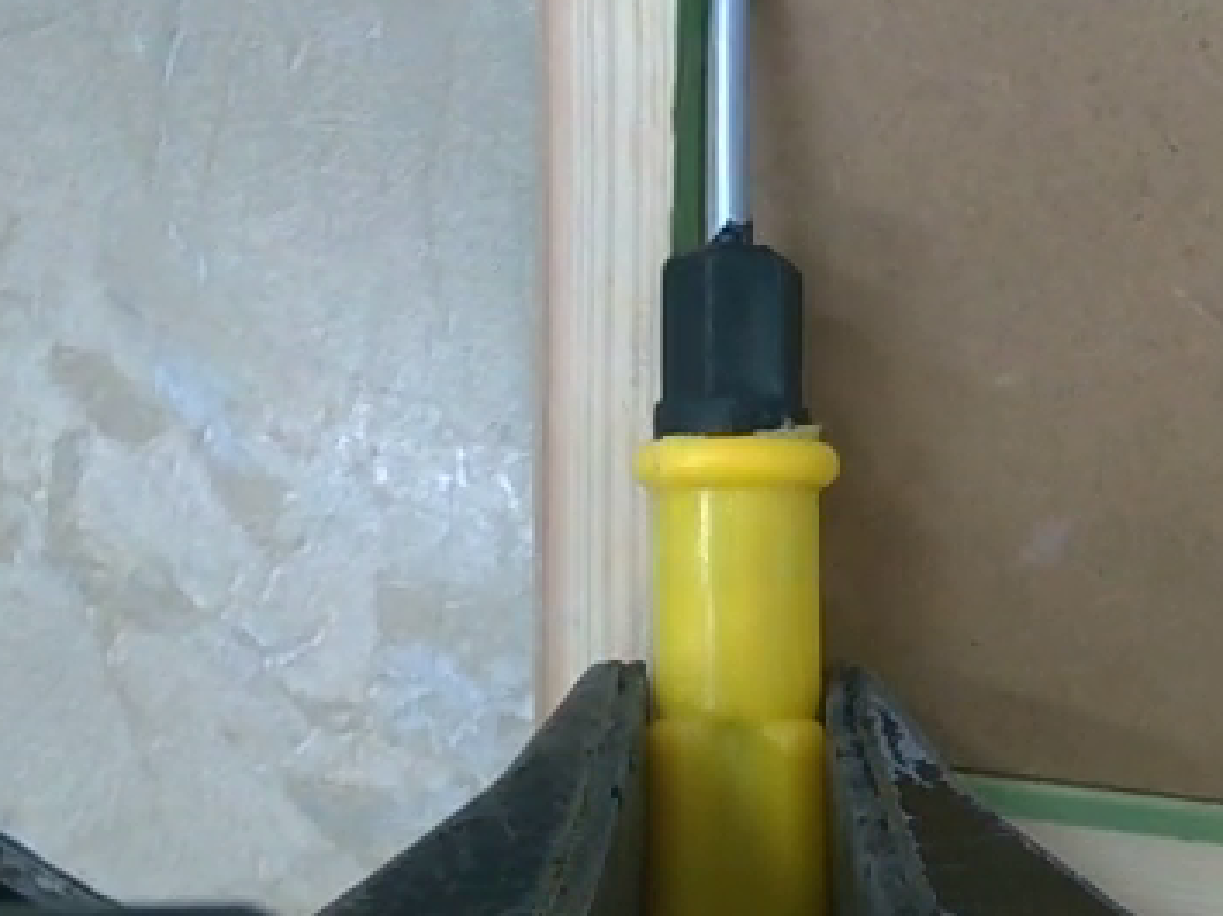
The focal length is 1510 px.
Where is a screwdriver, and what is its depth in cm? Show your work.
Location: (730, 468)
Opposite edges: (651, 513), (817, 513)
Apparent size = 817 - 651 = 166 px
Actual size: about 1.4 cm
Depth = focal length * actual size / apparent size = 1510 * 1.4 / 166 = 12.7 cm
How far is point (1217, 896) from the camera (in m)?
0.147
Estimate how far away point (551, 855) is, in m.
0.093
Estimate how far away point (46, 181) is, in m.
0.191
